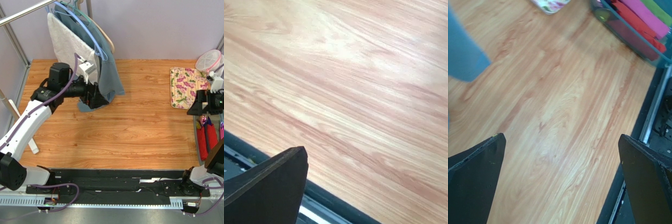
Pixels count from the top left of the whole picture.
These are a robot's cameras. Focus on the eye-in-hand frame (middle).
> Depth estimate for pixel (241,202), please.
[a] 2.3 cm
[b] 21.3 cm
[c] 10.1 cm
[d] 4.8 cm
c
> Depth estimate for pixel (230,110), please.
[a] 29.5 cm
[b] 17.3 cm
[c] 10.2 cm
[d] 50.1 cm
d
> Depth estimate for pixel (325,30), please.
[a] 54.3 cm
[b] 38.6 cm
b
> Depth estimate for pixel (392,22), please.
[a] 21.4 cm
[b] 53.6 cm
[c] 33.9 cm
c
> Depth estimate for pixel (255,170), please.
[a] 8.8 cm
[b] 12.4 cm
b
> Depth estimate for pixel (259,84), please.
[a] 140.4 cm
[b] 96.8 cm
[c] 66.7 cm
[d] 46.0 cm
d
